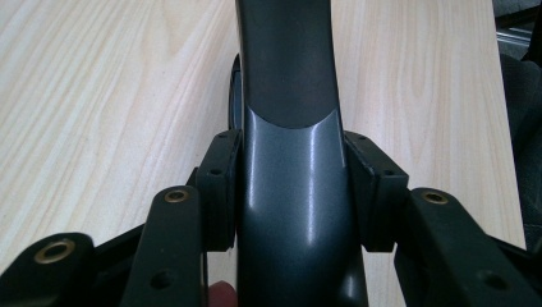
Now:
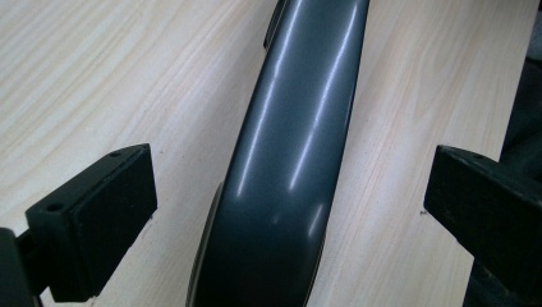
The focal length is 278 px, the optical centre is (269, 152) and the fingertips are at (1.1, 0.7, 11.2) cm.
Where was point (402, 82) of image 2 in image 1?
[387, 124]
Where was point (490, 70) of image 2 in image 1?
[471, 81]
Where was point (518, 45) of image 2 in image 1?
[487, 43]
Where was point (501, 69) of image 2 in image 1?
[481, 75]
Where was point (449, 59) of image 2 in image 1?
[426, 81]
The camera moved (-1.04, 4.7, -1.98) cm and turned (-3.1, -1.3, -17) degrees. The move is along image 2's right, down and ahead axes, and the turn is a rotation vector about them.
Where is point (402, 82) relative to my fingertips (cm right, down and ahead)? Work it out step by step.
Match in image 1: (387, 124)
Lens distortion: small
Without the rotation = (387, 124) rotated by (3.1, 1.3, 17) degrees = (400, 146)
Parallax in y = 146 − 82 = 64 px
Pixels from centre = 146 − 152 = -6 px
Depth = (focal length × move down − pixels from centre × move ahead) / parallax = (278 × 4.7 − (-6) × (-1.98)) / 64 = (1306.6 − 11.88) / 64 = 1294.72 / 64 = 20.2 cm
Right of the camera = (x − centre x) × depth / focal length = (402 − 269) × 20.2 / 278 = 9.7 cm
Down from the camera = (y − centre y) × depth / focal length = (82 − 152) × 20.2 / 278 = -5.1 cm
Offset = (right, down, depth) − fingertips = (9.7, -5.1, 20.2) − (1.1, 0.7, 11.2) = (8.6, -5.8, 9.0) cm
Between the fingers? no
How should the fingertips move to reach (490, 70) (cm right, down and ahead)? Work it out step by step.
Match in image 1: (471, 81)
Lens distortion: small
Without the rotation = (471, 81) rotated by (3.1, 1.3, 17) degrees = (497, 129)
Parallax in y = 129 − 70 = 59 px
Pixels from centre = 129 − 152 = -23 px
Depth = (focal length × move down − pixels from centre × move ahead) / parallax = (278 × 4.7 − (-23) × (-1.98)) / 59 = (1306.6 − 45.54) / 59 = 1261.06 / 59 = 21.4 cm
Right of the camera ≈ 17.2 cm
Down from the camera ≈ -6.4 cm
Offset = (right, down, depth) − fingertips = (17.2, -6.4, 21.4) − (1.1, 0.7, 11.2) = (16.1, -7.1, 10.2) cm
Between the fingers? no
